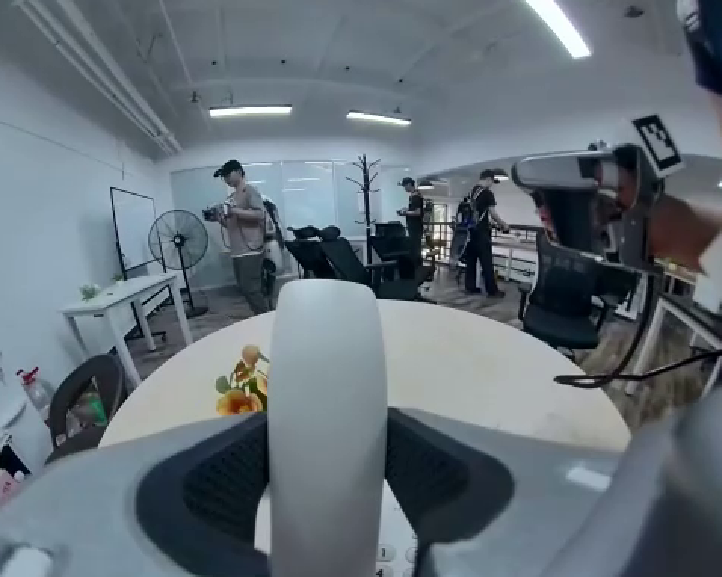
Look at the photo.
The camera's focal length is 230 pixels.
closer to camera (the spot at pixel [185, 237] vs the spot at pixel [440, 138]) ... spot at pixel [185, 237]
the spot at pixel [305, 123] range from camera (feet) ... 13
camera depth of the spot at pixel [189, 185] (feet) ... 11
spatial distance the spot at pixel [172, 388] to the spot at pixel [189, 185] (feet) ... 15
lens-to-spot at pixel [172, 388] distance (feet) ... 1
